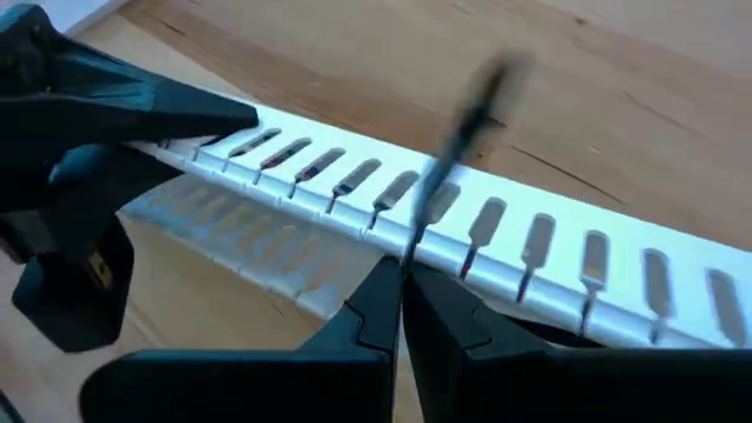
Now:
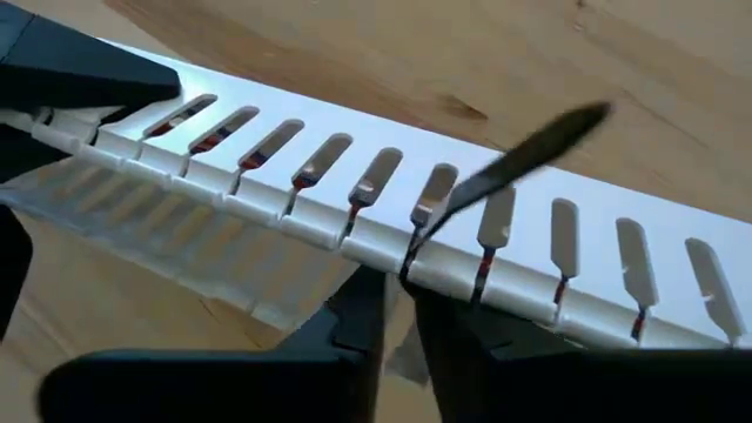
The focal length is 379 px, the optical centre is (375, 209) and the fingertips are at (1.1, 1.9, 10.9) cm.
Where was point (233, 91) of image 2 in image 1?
[295, 126]
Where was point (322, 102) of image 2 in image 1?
[359, 136]
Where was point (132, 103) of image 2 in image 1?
[224, 133]
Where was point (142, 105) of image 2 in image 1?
[230, 132]
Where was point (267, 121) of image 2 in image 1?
[317, 148]
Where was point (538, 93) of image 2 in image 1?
[550, 102]
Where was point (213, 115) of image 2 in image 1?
[279, 143]
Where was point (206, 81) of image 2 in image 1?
[276, 117]
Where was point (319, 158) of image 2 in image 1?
[354, 176]
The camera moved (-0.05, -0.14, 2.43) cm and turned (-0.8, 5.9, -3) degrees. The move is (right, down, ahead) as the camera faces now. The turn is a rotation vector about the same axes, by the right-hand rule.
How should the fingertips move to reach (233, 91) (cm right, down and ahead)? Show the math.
In image 1: (295, 126)
Lens distortion: small
Without the rotation = (295, 126) rotated by (0.8, -5.9, 3) degrees = (258, 113)
Shift in x = 258 - 233 = 25 px
Pixels from centre = 258 - 375 = -117 px
Depth = (focal length · move right - pixels from centre · move ahead) / shift = (379 · (-0.05) - (-117) · 2.43) / 25 = (-18.95 - (-284.31)) / 25 = 265.36 / 25 = 10.6 cm
Right of the camera = (x - centre x) · depth / focal length = (233 - 375) · 10.6 / 379 = -4.0 cm
Down from the camera = (y - centre y) · depth / focal length = (91 - 209) · 10.6 / 379 = -3.3 cm
Offset = (right, down, depth) - fingertips = (-4.0, -3.3, 10.6) - (1.1, 1.9, 10.9) = (-5.1, -5.2, -0.3) cm
Between the fingers? no
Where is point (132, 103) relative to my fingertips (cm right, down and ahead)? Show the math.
In image 1: (224, 133)
Lens distortion: small
Without the rotation = (224, 133) rotated by (0.8, -5.9, 3) degrees = (181, 114)
Shift in x = 181 - 132 = 49 px
Pixels from centre = 181 - 375 = -194 px
Depth = (focal length · move right - pixels from centre · move ahead) / shift = (379 · (-0.05) - (-194) · 2.43) / 49 = (-18.95 - (-471.42)) / 49 = 452.47 / 49 = 9.2 cm
Right of the camera = (x - centre x) · depth / focal length = (132 - 375) · 9.2 / 379 = -5.9 cm
Down from the camera = (y - centre y) · depth / focal length = (103 - 209) · 9.2 / 379 = -2.6 cm
Offset = (right, down, depth) - fingertips = (-5.9, -2.6, 9.2) - (1.1, 1.9, 10.9) = (-7.0, -4.5, -1.7) cm
Between the fingers? no
